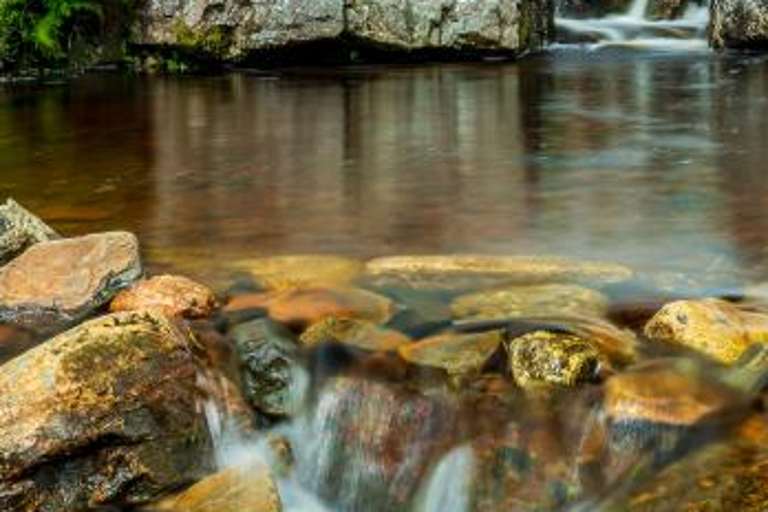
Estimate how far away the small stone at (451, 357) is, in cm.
347.3
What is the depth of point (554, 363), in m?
3.299
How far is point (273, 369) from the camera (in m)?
3.469
